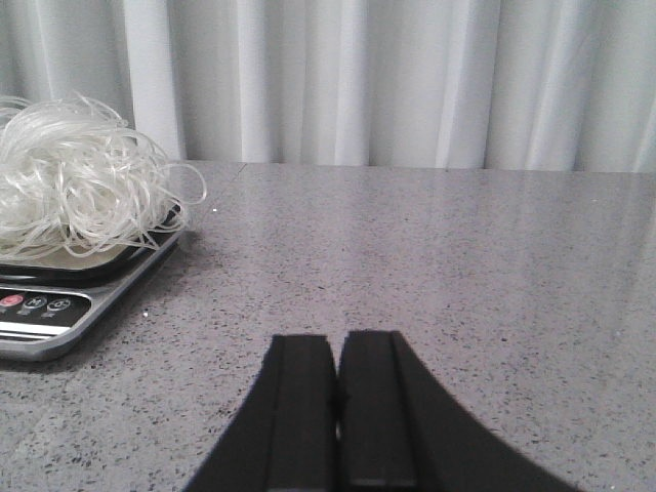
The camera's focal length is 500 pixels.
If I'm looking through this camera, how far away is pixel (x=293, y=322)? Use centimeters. 32.0 centimeters
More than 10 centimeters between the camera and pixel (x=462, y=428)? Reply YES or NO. NO
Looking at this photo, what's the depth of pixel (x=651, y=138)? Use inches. 26.6 inches
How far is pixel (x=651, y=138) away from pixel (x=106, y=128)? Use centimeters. 66.9 centimeters
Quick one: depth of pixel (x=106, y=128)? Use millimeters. 356 millimeters
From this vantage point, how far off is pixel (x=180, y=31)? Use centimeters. 66.2 centimeters
